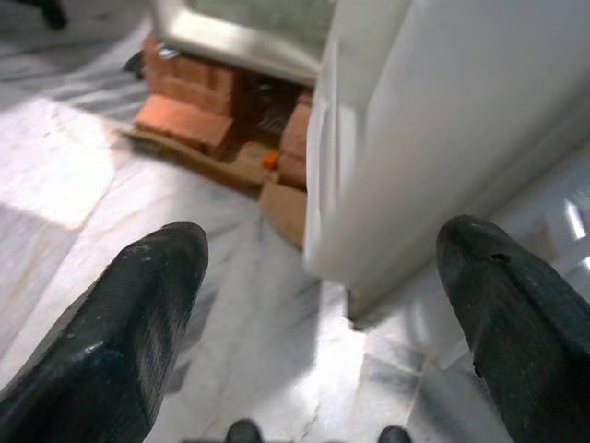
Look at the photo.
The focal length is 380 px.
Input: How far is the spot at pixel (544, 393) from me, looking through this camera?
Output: ~2.5 inches
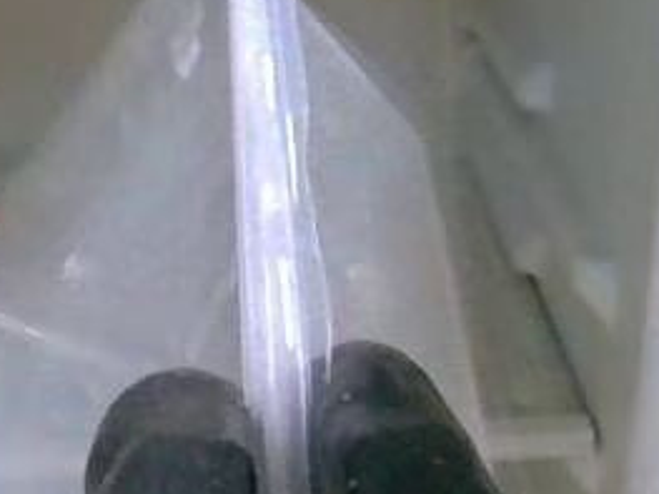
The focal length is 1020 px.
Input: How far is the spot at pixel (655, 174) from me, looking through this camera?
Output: ~9.9 inches
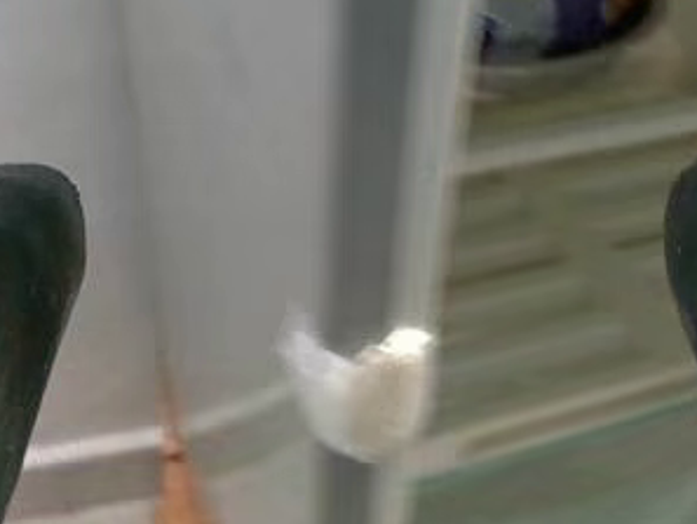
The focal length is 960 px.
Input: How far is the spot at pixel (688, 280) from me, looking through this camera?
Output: ~3.8 inches
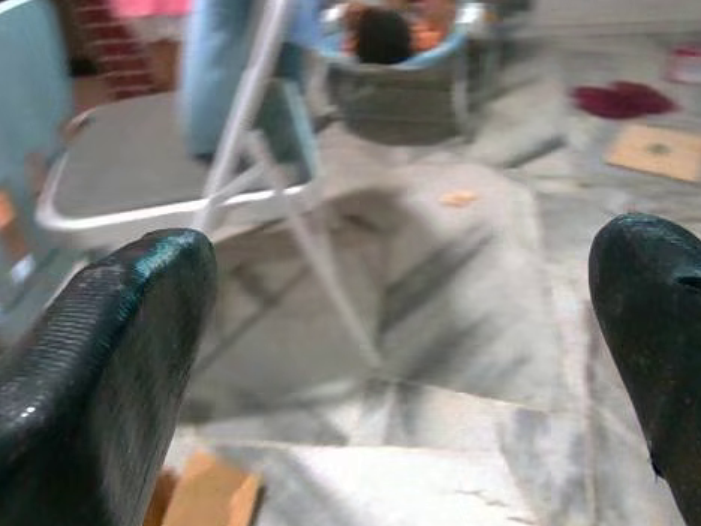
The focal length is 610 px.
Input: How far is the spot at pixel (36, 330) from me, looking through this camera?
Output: ~2.6 inches
